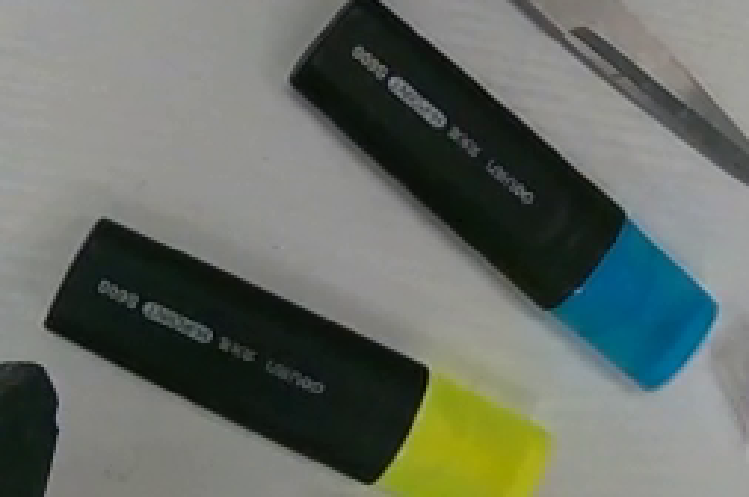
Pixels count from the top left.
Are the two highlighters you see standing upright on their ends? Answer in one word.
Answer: No
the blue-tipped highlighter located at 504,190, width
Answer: About 2.6 cm, judging by the image.
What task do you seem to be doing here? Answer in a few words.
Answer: Picking up or sorting highlighters
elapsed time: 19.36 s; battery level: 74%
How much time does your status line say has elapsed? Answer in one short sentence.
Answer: The elapsed time is 19.36 s.
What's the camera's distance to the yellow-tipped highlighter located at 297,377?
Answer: That's 22.6 cm.
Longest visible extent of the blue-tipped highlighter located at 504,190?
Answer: I'd say 10.6 cm.
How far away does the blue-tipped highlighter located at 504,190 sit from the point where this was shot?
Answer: Maybe 23.5 cm.
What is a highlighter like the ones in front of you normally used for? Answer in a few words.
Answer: Marking text in bright colour
